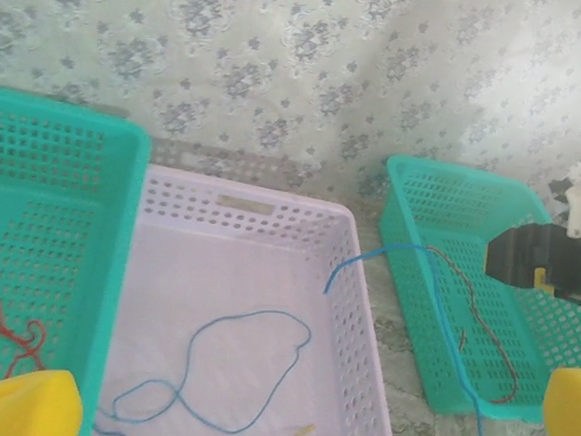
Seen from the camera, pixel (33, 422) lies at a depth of 81 millimeters.
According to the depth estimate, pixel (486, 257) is 493 millimeters from the camera.
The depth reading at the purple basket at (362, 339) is 462 millimeters.
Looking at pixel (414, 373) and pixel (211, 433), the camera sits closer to pixel (211, 433).
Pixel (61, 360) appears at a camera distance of 416 millimeters.
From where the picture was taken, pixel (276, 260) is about 577 millimeters away.
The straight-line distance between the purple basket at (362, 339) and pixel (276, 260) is 161 millimeters.
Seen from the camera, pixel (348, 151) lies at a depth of 629 millimeters.
